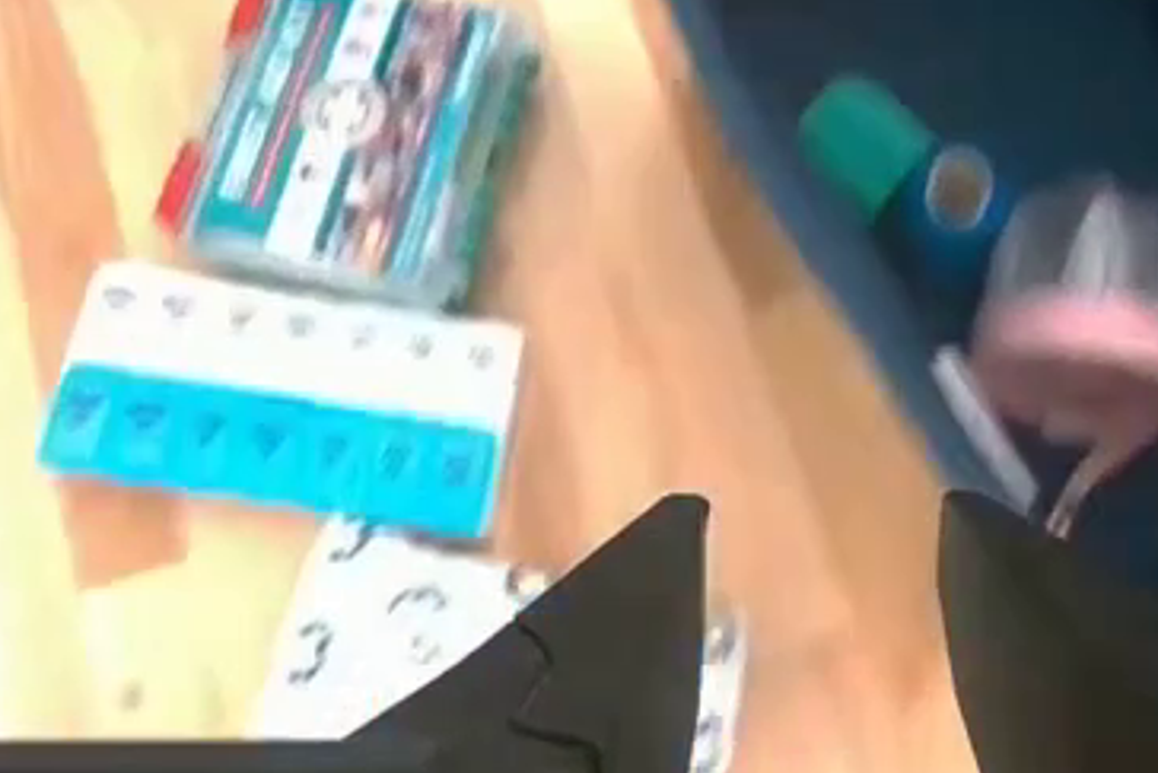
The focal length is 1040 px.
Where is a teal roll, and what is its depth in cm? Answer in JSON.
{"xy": [863, 135], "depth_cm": 48.9}
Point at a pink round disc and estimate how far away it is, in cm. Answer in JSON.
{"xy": [1092, 332], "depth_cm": 42.2}
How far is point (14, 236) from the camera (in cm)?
47.3
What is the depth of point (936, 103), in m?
0.521
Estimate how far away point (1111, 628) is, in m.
0.073
